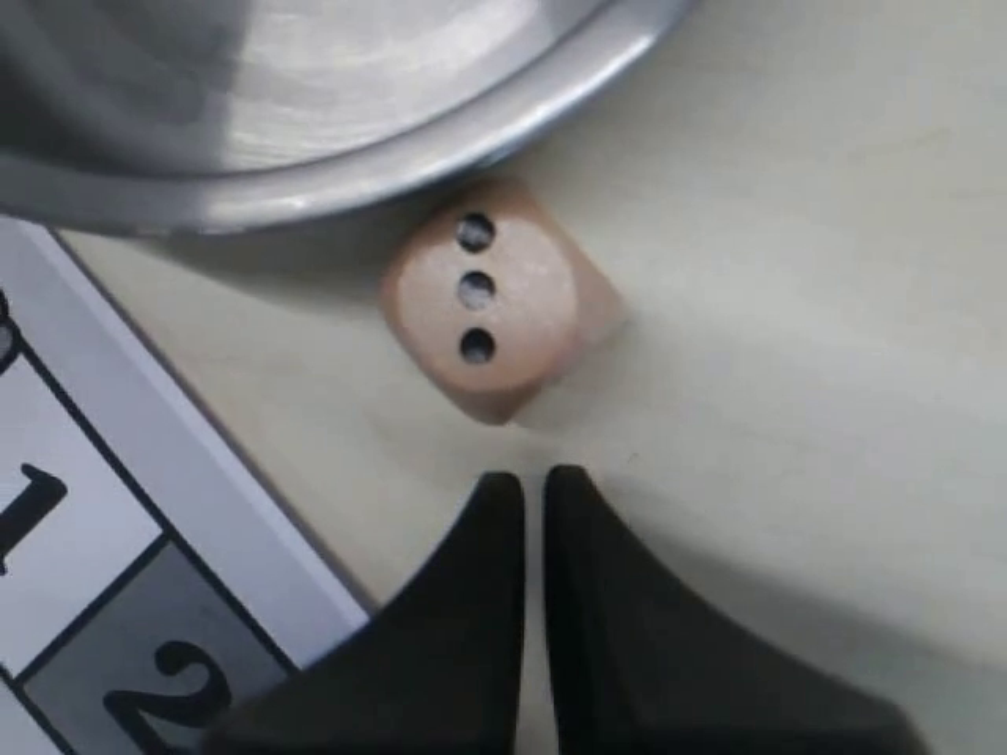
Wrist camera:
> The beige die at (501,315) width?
2.8 cm.
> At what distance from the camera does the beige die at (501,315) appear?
10.9 cm.
